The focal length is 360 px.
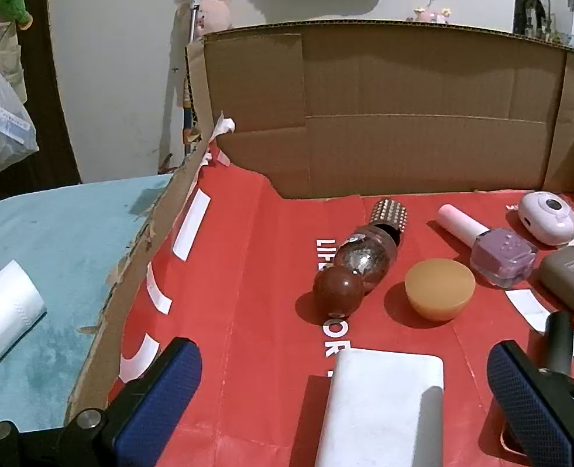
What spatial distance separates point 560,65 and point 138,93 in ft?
4.31

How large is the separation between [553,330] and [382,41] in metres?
0.21

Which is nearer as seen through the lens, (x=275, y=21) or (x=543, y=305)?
(x=543, y=305)

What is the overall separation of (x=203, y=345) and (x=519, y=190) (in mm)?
285

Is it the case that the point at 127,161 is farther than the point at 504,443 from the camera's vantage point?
Yes

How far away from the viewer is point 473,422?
124mm

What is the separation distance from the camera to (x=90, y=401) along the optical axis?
0.09 m

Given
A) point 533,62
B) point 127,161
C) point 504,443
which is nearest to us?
point 504,443

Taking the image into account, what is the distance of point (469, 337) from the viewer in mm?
162

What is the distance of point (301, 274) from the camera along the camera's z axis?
217 mm

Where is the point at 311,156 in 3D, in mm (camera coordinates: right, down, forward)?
(18, -58, 270)

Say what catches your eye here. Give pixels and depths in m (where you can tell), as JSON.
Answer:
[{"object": "white charger", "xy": [380, 432], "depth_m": 0.108}, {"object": "teal-covered tabletop", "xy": [22, 248]}]

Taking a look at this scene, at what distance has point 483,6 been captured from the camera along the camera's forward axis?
0.95 m

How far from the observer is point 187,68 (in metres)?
0.20

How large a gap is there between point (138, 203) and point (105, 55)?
3.767 feet

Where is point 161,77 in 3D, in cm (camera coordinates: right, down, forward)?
(-46.8, -55.3, 116.0)

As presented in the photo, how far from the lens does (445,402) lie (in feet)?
0.44

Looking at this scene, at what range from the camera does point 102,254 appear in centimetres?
25.6
